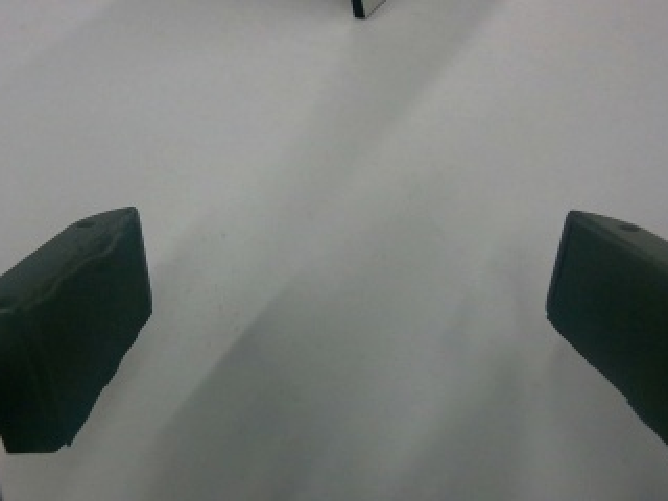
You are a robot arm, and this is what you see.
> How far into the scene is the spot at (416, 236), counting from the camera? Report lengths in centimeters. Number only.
13.0
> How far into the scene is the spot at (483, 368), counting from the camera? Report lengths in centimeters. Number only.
11.2
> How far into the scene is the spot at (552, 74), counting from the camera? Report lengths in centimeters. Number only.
15.8
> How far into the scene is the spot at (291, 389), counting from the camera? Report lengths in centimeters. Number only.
11.1
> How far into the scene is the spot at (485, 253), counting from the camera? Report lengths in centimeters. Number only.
12.7
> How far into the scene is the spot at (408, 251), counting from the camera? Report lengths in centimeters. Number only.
12.8
